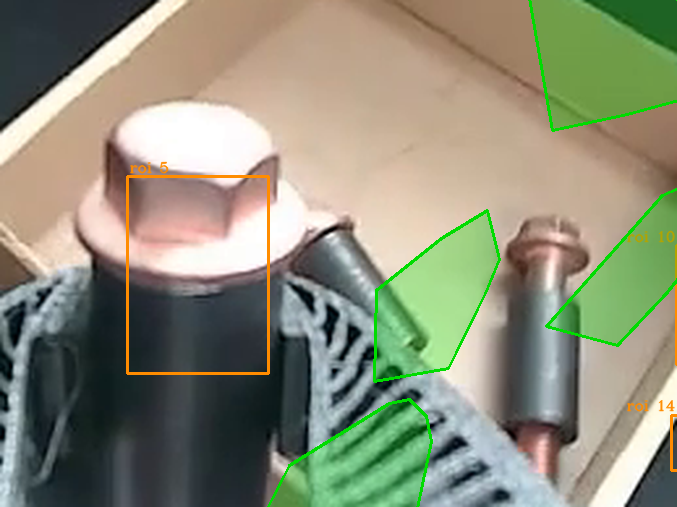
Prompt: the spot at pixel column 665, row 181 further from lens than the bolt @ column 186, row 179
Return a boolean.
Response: True

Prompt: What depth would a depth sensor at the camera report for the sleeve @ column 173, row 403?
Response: 0.121 m.

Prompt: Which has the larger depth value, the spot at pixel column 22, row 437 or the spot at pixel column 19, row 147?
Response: The spot at pixel column 19, row 147.

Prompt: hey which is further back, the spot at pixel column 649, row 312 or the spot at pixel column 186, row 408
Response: The spot at pixel column 649, row 312.

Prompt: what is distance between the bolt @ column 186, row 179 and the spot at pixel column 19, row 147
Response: 0.171 m.

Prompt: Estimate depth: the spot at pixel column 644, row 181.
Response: 0.340 m.

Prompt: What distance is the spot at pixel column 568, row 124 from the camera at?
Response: 0.347 m.

